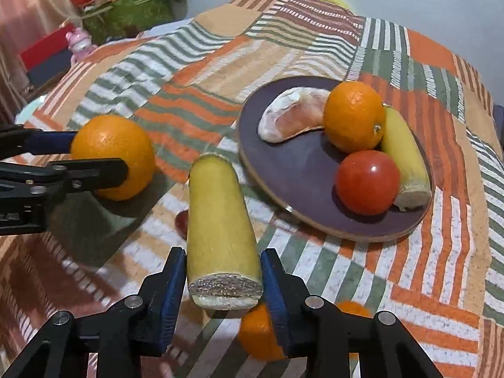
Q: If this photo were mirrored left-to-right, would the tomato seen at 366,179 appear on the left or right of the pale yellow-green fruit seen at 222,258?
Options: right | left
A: left
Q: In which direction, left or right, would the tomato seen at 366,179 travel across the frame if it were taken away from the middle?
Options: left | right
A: right
